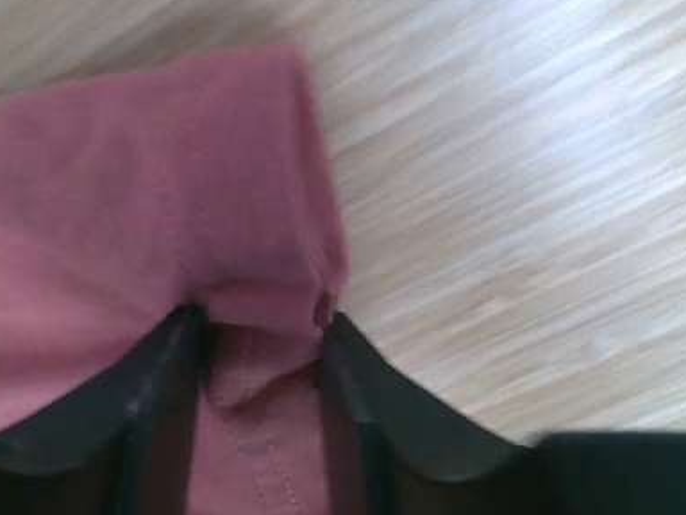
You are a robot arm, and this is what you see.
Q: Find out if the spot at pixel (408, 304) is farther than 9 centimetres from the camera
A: Yes
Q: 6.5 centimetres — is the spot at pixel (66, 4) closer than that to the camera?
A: No
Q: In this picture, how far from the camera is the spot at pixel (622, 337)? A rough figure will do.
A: Roughly 16 centimetres.
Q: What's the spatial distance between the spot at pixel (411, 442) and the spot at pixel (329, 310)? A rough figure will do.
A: Approximately 7 centimetres.
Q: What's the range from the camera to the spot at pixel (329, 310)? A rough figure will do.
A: Maybe 15 centimetres.
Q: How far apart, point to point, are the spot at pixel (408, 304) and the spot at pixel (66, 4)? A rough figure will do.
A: They're about 9 centimetres apart.
